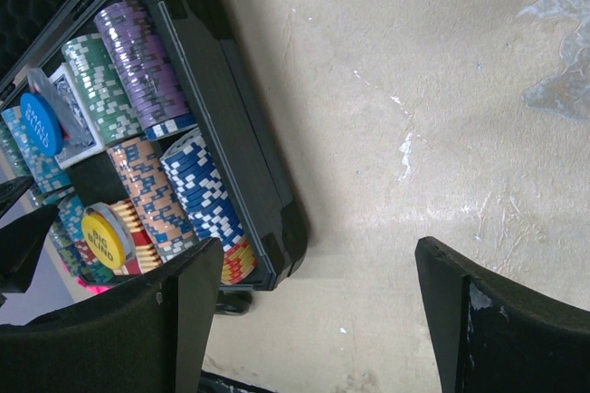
The straight-line distance between the gripper tips and the yellow round button at <103, 242> is 244 mm.
The blue round button at <40, 118> lies roughly 270 mm from the fingertips.
